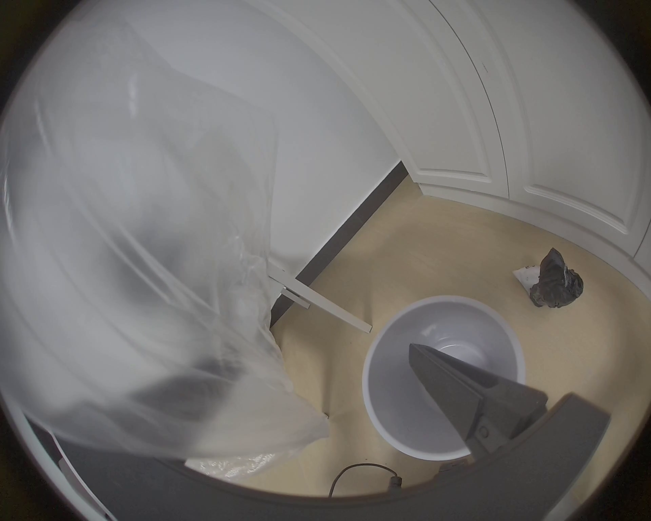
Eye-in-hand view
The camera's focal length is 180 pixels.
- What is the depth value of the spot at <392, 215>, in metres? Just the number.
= 0.786
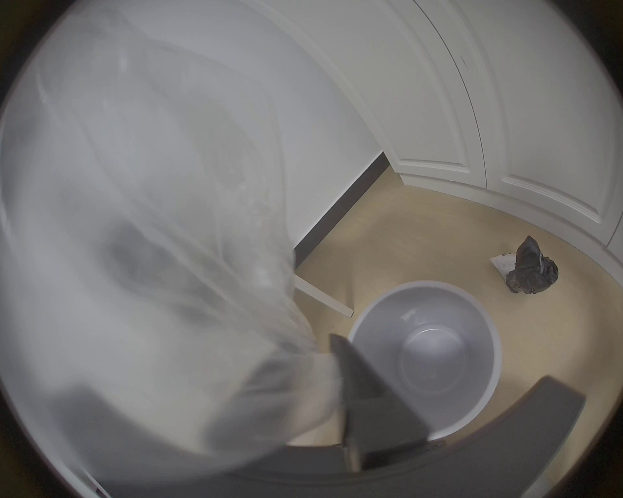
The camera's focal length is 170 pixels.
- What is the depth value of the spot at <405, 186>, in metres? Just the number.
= 0.692
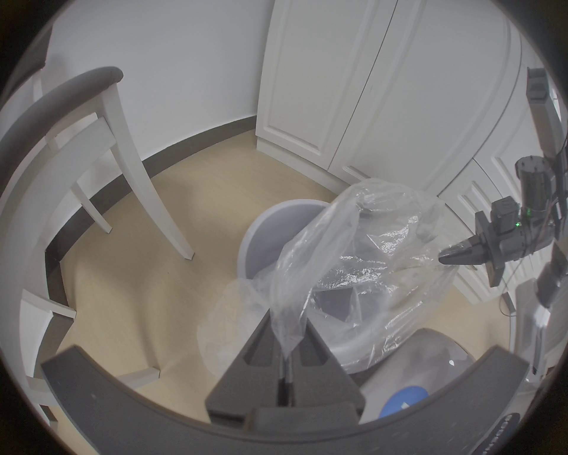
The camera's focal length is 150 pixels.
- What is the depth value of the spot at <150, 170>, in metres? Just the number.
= 0.501
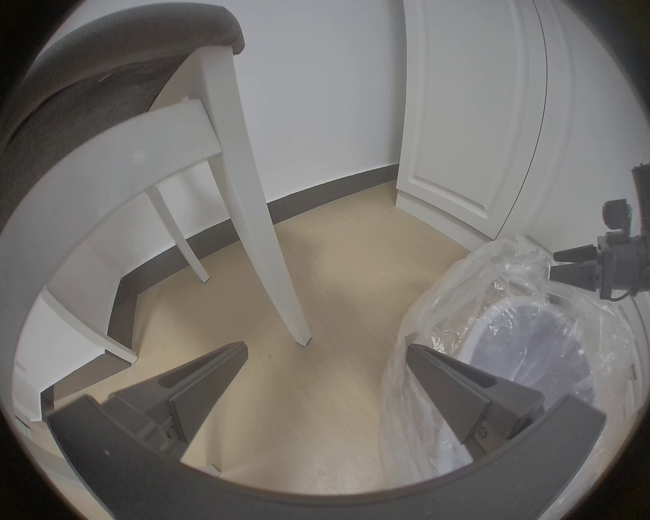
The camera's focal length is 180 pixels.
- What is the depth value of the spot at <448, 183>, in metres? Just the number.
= 0.444
